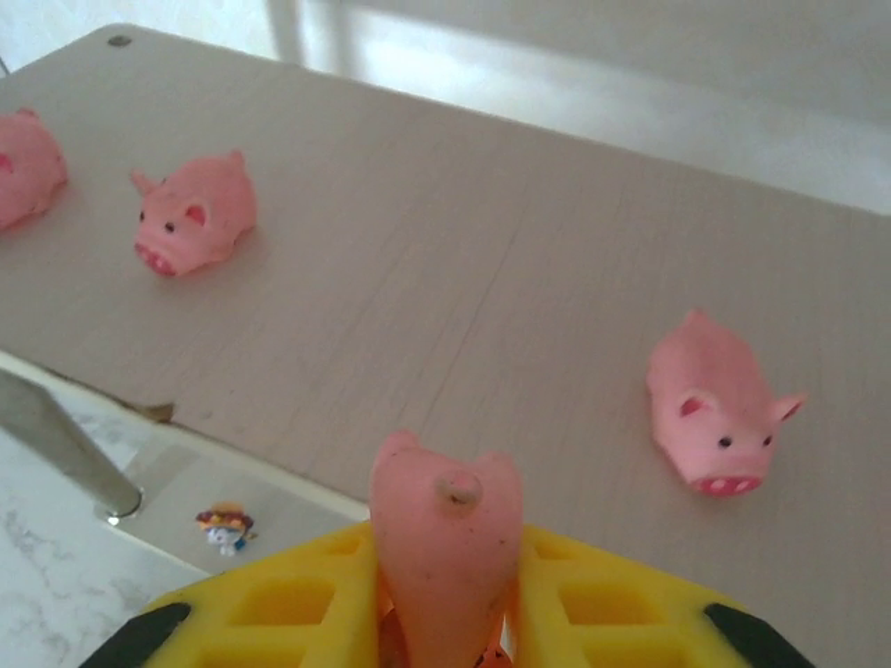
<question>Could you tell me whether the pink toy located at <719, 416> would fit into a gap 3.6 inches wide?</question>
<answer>yes</answer>
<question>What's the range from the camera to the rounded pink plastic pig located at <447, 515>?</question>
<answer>2.9 inches</answer>
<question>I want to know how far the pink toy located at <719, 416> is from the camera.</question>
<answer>5.4 inches</answer>
